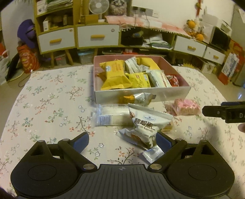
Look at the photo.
Does the white nut packet located at (148,122) or the gold-silver packet located at (137,98) sit farther from the camera?
(A) the white nut packet
(B) the gold-silver packet

(B)

Any idea how far the small silver packet located at (153,154) is from the point at (137,59)?
(A) 21.9 in
(B) 12.2 in

(B)

Which of the small silver packet located at (153,154) and the pink box located at (171,91) is at the front, depth-wise?
(A) the small silver packet
(B) the pink box

(A)

